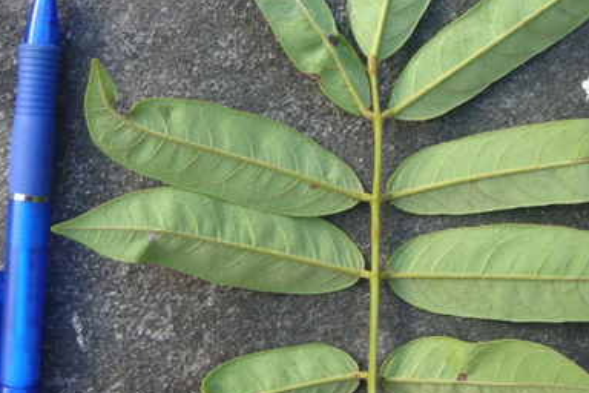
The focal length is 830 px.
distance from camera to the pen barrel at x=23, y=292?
Depth: 24.4cm.
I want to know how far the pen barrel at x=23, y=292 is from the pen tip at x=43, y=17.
Looks like 8.1cm.
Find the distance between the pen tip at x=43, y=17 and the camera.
Roughly 24.3cm from the viewpoint.
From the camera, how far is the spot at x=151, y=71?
Around 25.1cm.
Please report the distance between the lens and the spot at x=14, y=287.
24.4cm.
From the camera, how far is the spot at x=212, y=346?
Approximately 25.0cm.
